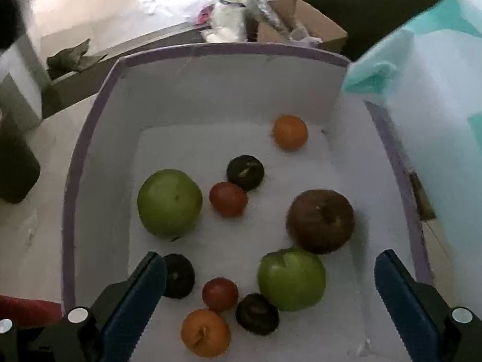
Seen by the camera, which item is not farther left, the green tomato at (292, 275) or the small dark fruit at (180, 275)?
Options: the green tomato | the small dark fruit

the green tomato

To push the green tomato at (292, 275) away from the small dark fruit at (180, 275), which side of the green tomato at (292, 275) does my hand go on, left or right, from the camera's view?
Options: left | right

left

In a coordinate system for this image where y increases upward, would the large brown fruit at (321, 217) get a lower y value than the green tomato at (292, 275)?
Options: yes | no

no

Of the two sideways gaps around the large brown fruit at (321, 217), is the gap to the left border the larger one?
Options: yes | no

yes

